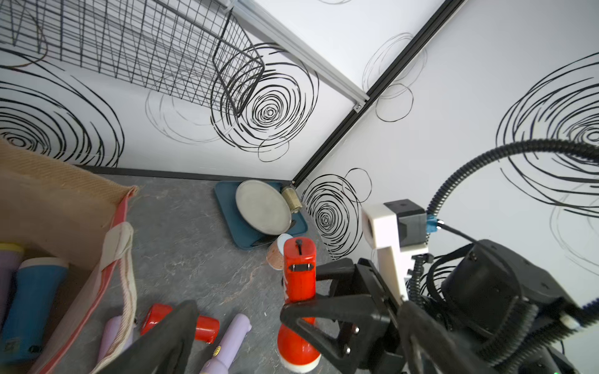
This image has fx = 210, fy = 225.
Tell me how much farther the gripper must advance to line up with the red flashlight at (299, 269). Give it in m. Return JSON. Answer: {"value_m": 0.066}
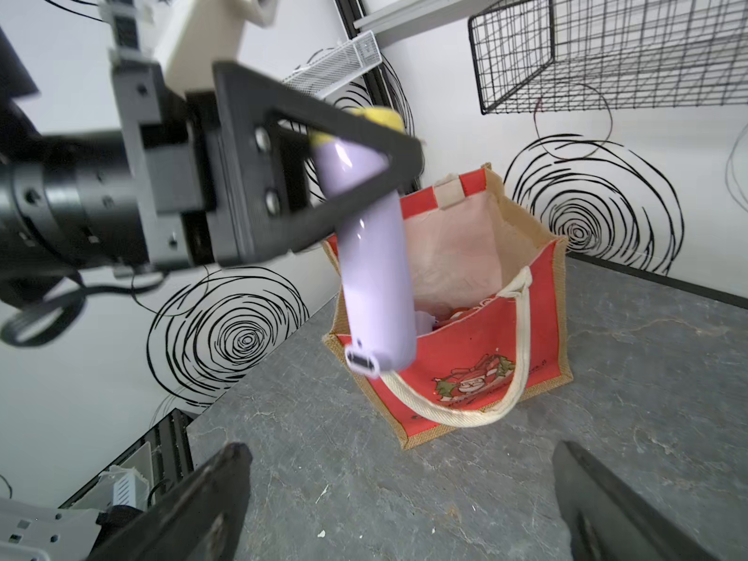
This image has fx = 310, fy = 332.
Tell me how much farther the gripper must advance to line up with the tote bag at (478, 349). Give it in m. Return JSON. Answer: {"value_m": 0.188}
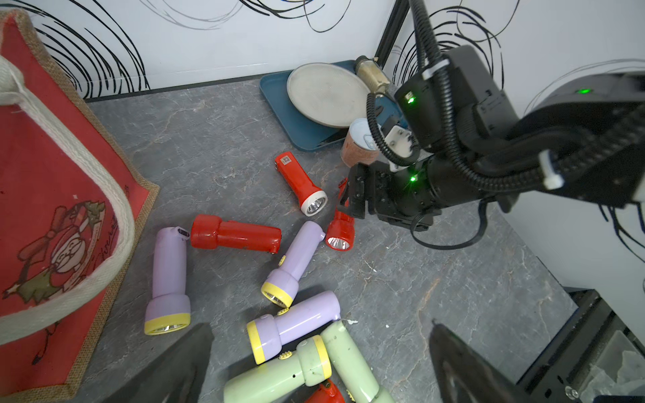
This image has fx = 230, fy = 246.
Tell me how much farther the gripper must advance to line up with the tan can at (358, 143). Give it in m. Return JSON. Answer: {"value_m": 0.354}
